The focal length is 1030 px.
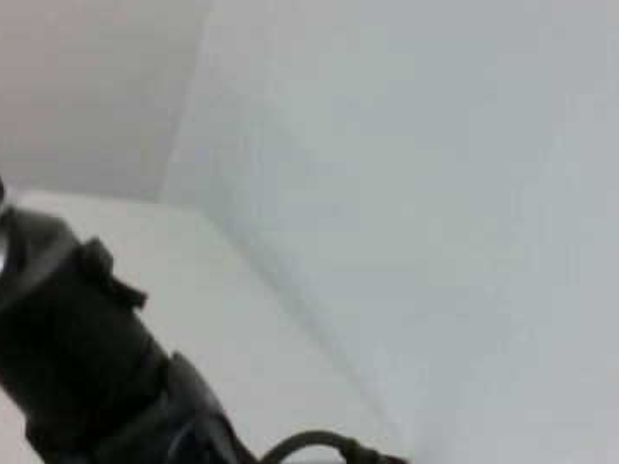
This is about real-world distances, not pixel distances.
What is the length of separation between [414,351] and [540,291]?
169 mm

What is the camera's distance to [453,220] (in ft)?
2.847

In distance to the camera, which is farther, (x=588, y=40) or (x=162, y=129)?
(x=162, y=129)

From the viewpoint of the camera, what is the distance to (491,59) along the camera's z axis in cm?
83.1

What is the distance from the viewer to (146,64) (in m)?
1.263

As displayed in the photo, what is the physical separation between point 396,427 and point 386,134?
10.56 inches

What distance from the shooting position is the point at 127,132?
4.267ft

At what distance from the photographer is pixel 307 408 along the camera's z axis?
3.093 ft

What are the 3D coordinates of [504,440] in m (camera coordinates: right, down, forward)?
(0.153, 0.164, 0.803)

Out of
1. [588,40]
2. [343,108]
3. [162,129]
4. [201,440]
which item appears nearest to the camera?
[201,440]

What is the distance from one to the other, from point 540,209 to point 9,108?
0.695 m

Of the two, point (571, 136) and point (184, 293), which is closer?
point (571, 136)

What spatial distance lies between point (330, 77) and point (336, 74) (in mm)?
15

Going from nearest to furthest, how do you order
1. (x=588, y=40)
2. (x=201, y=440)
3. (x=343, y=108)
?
(x=201, y=440) < (x=588, y=40) < (x=343, y=108)

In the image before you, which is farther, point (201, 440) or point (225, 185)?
point (225, 185)

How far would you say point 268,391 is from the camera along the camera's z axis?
0.950 meters

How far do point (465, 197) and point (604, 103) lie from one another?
16.3cm

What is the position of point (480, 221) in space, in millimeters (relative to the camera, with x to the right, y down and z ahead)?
(139, -8, 837)

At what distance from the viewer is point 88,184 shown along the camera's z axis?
1314 mm

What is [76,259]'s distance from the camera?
39.4 centimetres

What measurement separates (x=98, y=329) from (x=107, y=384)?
0.022m

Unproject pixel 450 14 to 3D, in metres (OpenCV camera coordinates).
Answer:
(0.119, -0.184, 0.876)

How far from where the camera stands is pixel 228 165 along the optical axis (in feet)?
4.052
